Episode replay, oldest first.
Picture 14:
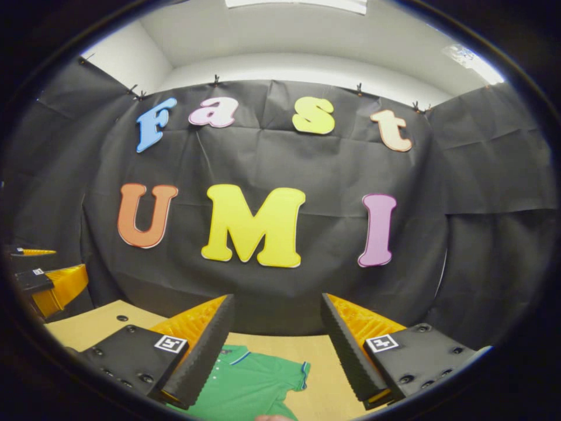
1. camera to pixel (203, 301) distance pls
Looks like 22.5in.
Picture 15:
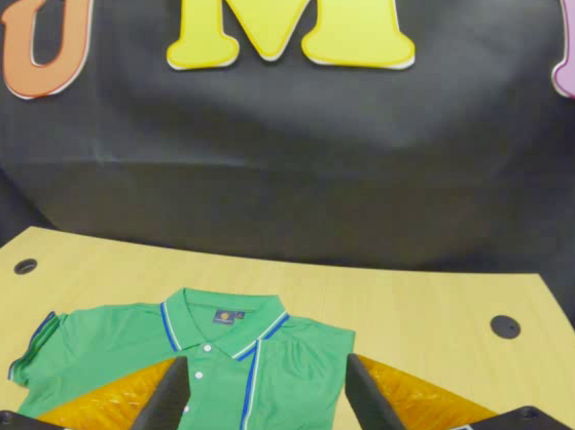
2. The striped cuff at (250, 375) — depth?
It's roughly 13.2in from the lens.
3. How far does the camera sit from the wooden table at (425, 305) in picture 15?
18.1in.
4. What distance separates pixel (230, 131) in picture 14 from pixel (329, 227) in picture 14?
Best guess: 23.5in.
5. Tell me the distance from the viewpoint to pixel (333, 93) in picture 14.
Its depth is about 32.5in.
